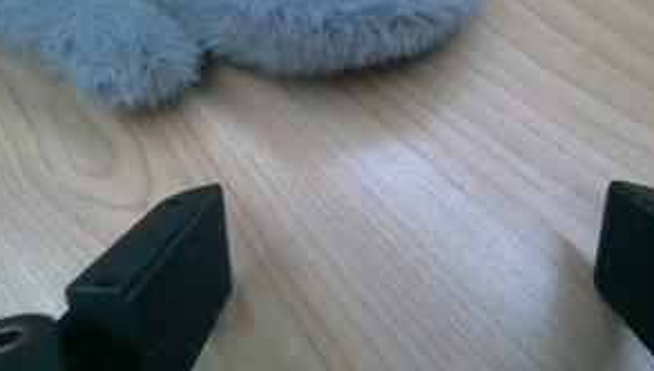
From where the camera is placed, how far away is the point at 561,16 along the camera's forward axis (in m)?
0.134

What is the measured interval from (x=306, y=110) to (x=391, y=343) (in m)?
0.060

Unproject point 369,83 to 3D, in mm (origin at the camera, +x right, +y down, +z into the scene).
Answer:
(11, -27, 127)

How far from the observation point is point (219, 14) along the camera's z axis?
0.390ft

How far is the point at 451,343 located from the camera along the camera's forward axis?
0.313 feet

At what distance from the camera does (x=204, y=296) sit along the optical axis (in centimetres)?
8.0

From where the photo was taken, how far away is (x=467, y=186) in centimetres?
11.1

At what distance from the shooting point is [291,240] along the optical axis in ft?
0.356

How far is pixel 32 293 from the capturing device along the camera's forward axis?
10.8 cm

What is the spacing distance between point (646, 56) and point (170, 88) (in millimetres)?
126

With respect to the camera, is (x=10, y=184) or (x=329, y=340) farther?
(x=10, y=184)

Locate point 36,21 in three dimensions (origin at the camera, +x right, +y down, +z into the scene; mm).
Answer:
(-68, -39, 120)

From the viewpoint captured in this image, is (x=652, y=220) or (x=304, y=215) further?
(x=304, y=215)

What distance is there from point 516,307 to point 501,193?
26mm

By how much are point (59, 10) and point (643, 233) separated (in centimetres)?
13.2

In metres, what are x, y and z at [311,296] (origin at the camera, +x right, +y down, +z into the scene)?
(-0.003, 0.023, 0.102)

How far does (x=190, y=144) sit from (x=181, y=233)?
0.053 meters

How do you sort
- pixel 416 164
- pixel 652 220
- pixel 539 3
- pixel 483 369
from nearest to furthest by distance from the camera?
pixel 652 220 → pixel 483 369 → pixel 416 164 → pixel 539 3

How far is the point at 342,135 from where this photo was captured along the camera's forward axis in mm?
120

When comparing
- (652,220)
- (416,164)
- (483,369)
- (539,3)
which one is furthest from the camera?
(539,3)

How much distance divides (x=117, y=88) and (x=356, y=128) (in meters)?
0.057

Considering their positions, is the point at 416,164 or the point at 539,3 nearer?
the point at 416,164

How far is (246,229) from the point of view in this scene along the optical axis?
0.111 meters
